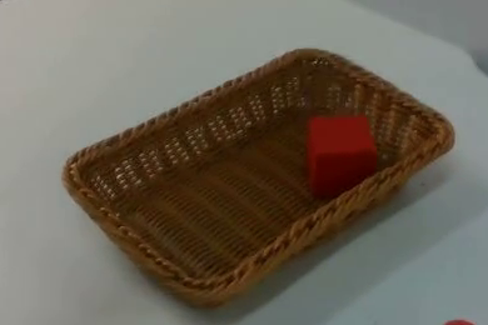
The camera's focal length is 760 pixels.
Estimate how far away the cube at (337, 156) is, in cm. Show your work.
Physical size ≈ 5.6 cm
Endpoints: (306, 158), (376, 155)
Size in pixels = √((376 - 306)² + (158 - 155)²) = 70 px
Depth = focal length · physical size / size in pixels = 760 · 5.6 / 70 = 60.8 cm
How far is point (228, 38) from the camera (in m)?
0.88
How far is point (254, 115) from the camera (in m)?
0.71
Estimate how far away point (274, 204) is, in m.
0.65
